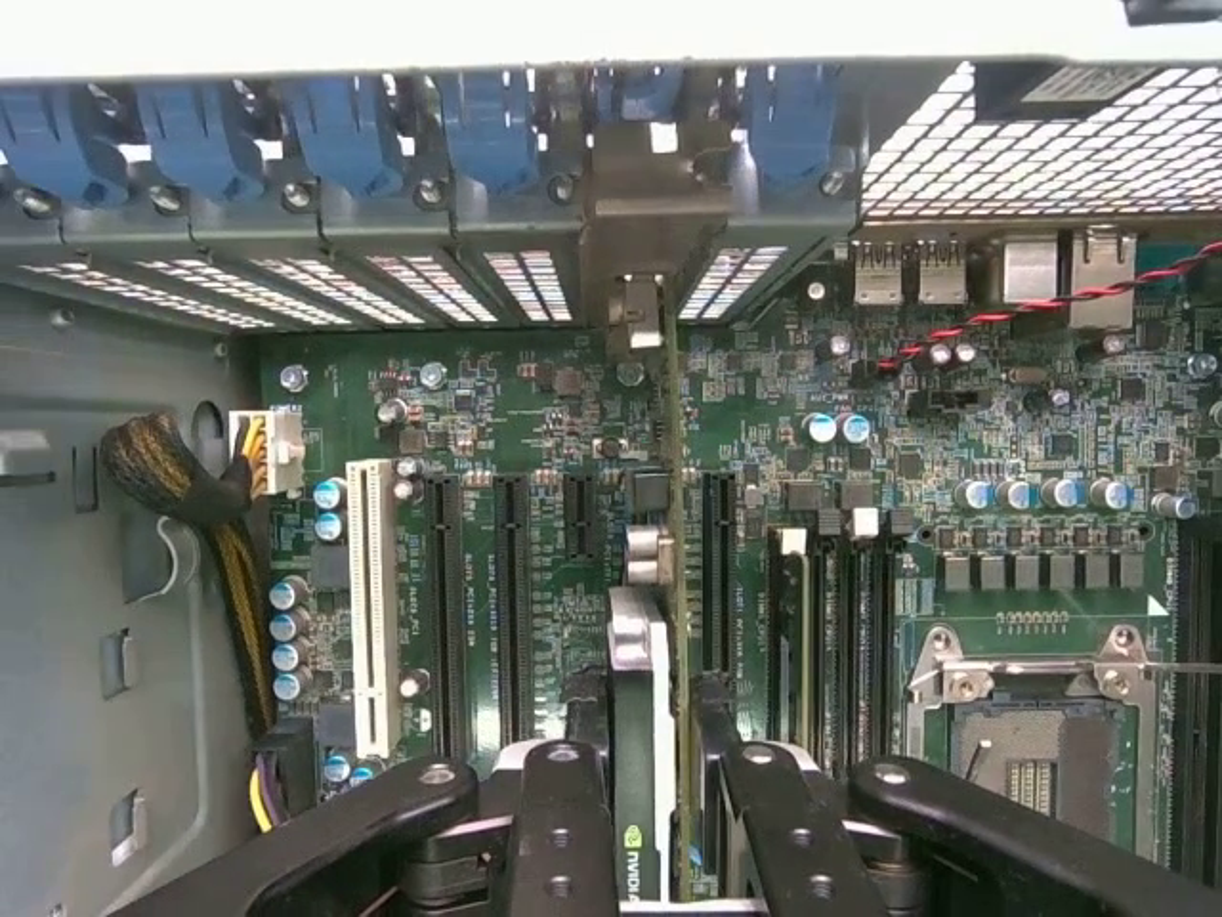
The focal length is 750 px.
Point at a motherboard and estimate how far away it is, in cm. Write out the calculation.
Pixel: (927, 568)
Endpoints: (272, 519), (1181, 571)
Size in pixels = √((1181 − 272)² + (571 − 519)²) = 910 px
True size ≈ 27.6 cm
Depth = focal length × true size / size in pixels = 750 × 27.6 / 910 = 22.7 cm
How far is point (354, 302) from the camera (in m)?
0.18
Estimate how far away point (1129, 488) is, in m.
0.22
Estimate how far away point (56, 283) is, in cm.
14.0
